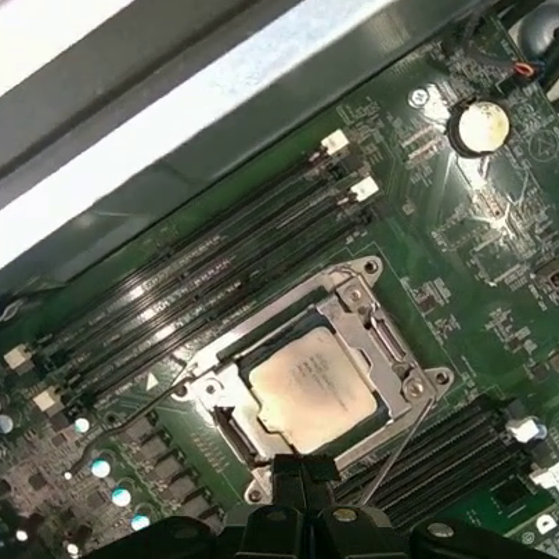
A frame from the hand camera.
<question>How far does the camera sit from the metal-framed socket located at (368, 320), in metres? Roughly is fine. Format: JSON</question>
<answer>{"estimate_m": 0.23}</answer>
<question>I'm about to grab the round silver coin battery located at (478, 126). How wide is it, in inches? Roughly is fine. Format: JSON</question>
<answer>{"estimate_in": 1}</answer>
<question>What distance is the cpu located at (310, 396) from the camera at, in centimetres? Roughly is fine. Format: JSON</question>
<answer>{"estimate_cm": 23}</answer>
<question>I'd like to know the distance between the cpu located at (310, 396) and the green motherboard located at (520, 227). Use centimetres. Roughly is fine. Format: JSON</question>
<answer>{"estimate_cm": 11}</answer>
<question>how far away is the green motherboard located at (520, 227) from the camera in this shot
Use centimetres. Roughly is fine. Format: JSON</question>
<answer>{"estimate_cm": 23}</answer>
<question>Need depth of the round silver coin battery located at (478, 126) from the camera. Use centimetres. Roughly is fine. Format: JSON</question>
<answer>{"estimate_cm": 22}</answer>
